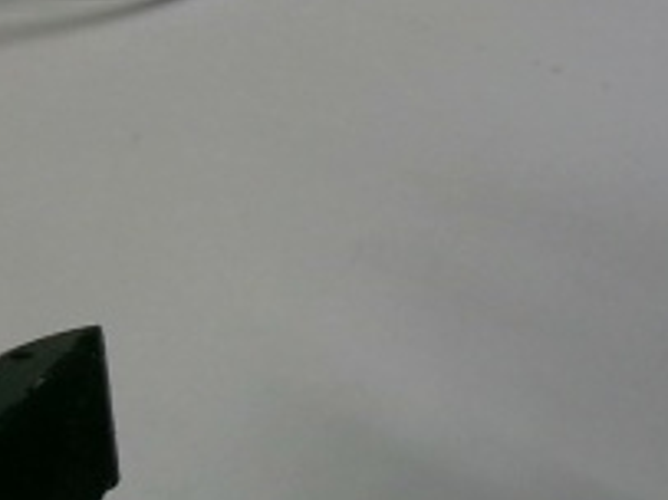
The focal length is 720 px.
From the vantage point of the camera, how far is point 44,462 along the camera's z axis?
3.01 inches

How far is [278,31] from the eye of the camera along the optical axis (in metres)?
0.228

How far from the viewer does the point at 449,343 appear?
0.149 m

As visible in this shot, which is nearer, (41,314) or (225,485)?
(225,485)

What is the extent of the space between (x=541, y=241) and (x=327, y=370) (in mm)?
58

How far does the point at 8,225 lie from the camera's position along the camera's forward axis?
19.1 centimetres

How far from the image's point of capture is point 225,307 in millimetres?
164

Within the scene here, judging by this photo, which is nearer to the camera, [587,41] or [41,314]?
[41,314]

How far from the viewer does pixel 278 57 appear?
0.220 metres

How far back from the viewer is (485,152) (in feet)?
0.599

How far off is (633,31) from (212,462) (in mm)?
165

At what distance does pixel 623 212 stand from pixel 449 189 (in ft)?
0.136

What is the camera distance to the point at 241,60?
22.1cm

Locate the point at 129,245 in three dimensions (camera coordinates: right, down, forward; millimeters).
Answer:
(-50, -1, 180)

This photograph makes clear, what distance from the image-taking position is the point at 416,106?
197 millimetres

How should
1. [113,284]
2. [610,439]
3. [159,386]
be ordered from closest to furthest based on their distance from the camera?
1. [610,439]
2. [159,386]
3. [113,284]

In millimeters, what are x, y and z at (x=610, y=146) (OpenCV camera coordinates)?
(69, -26, 178)

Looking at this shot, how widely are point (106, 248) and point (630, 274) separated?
0.406 feet

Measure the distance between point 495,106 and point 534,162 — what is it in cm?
2.3

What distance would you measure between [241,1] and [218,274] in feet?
0.368

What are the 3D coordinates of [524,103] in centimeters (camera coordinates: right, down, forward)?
(5.1, -3.9, 19.2)

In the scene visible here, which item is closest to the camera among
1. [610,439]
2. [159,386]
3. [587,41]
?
[610,439]
